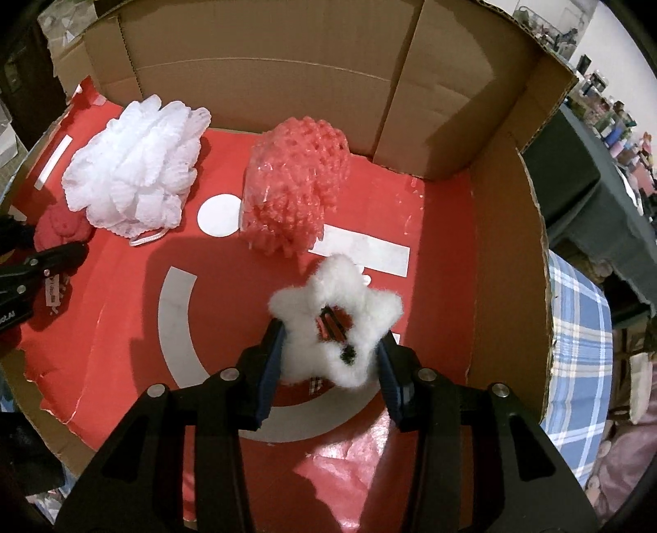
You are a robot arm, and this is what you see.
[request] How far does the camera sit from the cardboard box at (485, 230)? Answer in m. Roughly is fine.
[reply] Roughly 0.12m
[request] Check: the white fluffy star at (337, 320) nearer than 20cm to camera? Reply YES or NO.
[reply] YES
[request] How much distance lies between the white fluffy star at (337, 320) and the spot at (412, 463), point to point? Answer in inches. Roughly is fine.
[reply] Roughly 4in
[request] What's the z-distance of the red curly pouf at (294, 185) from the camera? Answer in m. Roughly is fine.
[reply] Roughly 0.11m
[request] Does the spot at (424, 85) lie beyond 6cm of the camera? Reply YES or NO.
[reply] YES
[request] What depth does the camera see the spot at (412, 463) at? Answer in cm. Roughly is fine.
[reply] Roughly 10cm
